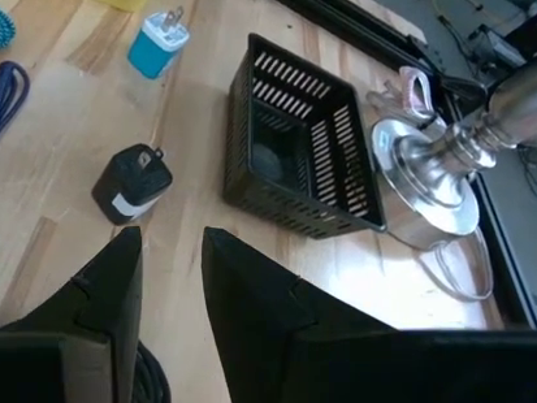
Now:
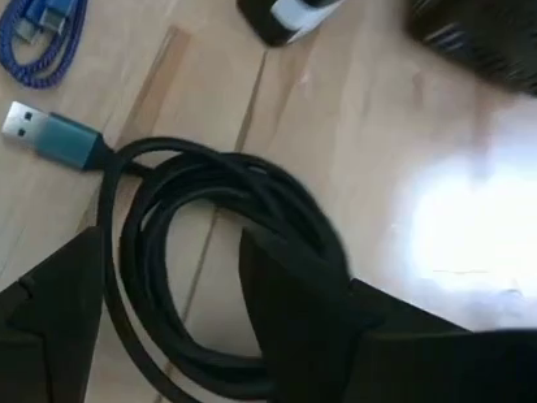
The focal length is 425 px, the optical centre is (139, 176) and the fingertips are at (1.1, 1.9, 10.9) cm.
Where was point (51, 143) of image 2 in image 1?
out of view
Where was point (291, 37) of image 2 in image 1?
[131, 218]
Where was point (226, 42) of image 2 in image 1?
[83, 224]
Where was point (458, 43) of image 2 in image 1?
[254, 207]
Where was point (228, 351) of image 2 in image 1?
out of view
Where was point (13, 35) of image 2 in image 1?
out of view
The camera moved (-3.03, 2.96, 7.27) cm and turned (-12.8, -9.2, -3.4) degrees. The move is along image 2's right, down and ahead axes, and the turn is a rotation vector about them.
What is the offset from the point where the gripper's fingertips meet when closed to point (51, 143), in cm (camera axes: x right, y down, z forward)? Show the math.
Match in image 1: out of view, so can't triangulate
Estimated depth: about 14.1 cm
Right of the camera = (x - centre x) * depth / focal length = (51 - 139) * 14.1 / 425 = -2.9 cm
Down from the camera = (y - centre y) * depth / focal length = (143 - 176) * 14.1 / 425 = -1.1 cm
Offset = (right, down, depth) - fingertips = (-2.9, -1.1, 14.1) - (1.1, 1.9, 10.9) = (-4.0, -3.0, 3.2) cm
Between the fingers? no
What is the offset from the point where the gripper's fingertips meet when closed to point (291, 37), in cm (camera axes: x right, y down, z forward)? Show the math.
Match in image 1: (131, 218)
Lens distortion: small
Without the rotation = (131, 218) rotated by (12.8, 9.2, 3.4) degrees = (200, 124)
Shift in x = 200 - 291 = -91 px
Pixels from centre = 200 - 139 = 61 px
Depth = (focal length * move right - pixels from centre * move ahead) / shift = (425 * (-3.03) - 61 * 7.27) / (-91) = (-1287.75 - 443.47) / (-91) = -1731.22 / (-91) = 19.0 cm
Right of the camera = (x - centre x) * depth / focal length = (291 - 139) * 19.0 / 425 = 6.8 cm
Down from the camera = (y - centre y) * depth / focal length = (37 - 176) * 19.0 / 425 = -6.2 cm
Offset = (right, down, depth) - fingertips = (6.8, -6.2, 19.0) - (1.1, 1.9, 10.9) = (5.7, -8.1, 8.1) cm
Between the fingers? no
